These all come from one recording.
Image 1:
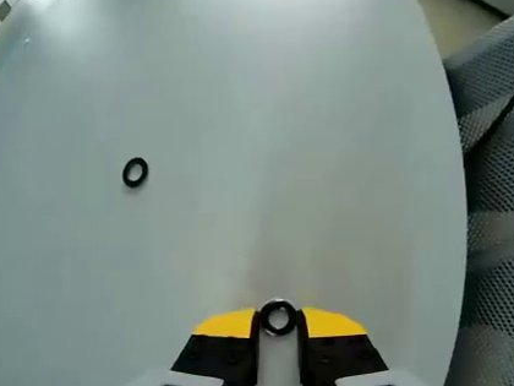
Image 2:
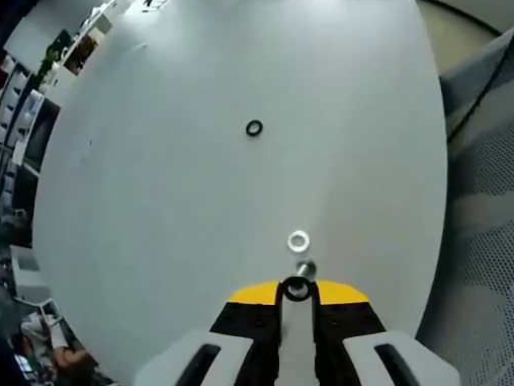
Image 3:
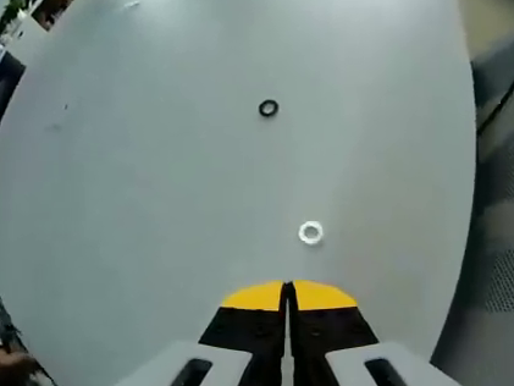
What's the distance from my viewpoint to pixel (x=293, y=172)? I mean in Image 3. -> 22.4cm
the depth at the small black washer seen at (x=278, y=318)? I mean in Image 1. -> 12.2cm
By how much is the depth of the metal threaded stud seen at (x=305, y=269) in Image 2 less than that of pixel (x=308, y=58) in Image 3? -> 6.3cm
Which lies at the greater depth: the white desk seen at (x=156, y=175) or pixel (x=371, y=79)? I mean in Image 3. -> the white desk seen at (x=156, y=175)
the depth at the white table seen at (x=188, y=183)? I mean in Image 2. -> 23.7cm
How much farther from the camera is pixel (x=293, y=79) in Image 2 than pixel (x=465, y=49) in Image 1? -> 9.1cm
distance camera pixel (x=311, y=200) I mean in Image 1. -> 13.6cm
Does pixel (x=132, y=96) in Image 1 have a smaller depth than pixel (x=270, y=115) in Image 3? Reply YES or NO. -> YES
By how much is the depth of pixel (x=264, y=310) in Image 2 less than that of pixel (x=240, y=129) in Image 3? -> 16.9cm
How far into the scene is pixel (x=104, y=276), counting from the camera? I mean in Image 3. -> 25.9cm
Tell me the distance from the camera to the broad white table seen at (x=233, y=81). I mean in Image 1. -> 16.0cm
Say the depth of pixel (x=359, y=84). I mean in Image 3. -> 22.3cm
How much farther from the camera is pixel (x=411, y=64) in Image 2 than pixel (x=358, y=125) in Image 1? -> 3.5cm
